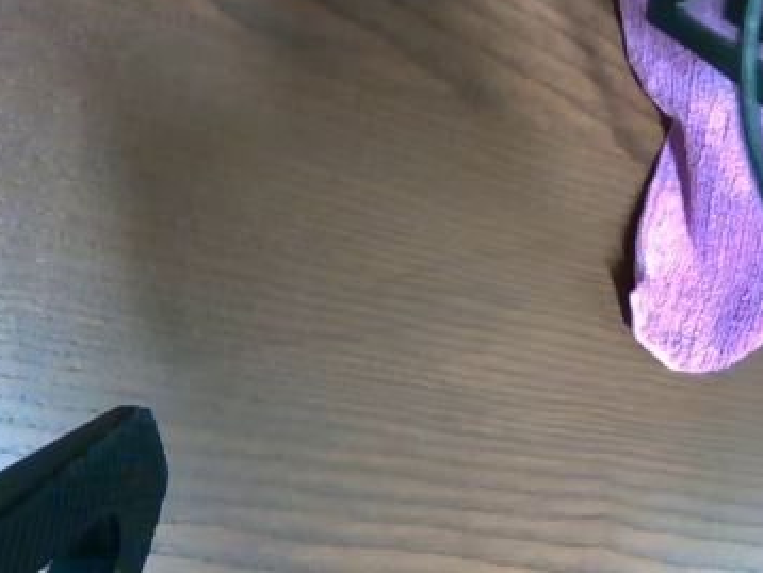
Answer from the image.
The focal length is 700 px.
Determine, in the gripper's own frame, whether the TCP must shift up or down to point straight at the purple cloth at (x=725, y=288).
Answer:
down
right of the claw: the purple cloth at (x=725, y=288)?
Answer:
yes
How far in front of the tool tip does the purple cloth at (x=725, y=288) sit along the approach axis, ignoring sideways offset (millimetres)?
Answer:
196
